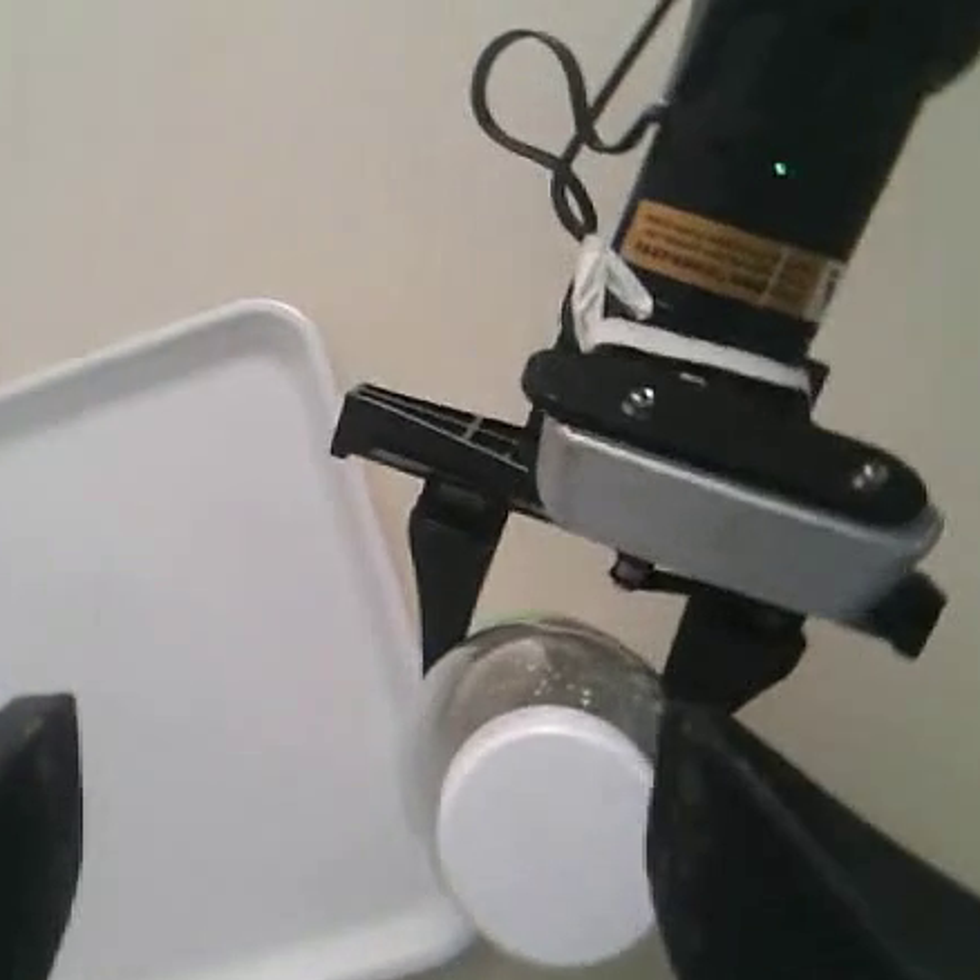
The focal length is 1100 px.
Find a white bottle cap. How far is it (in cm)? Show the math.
Position in the image: (544, 795)
Opposite edges: (544, 708), (544, 963)
Size in pixels = 963 - 708 = 255 px
Actual size ≈ 4.0 cm
Depth = focal length · actual size / size in pixels = 1100 · 4.0 / 255 = 17.3 cm
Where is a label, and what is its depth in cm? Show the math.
Position in the image: (674, 245)
Opposite edges: (630, 229), (832, 295)
Size in pixels = √((832 - 630)² + (295 - 229)²) = 213 px
Actual size ≈ 5.0 cm
Depth = focal length · actual size / size in pixels = 1100 · 5.0 / 213 = 25.8 cm
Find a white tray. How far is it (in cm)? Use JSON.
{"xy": [142, 538], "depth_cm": 45.7}
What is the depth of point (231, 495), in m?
0.450
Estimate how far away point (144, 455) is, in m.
0.462
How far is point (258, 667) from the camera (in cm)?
43.7
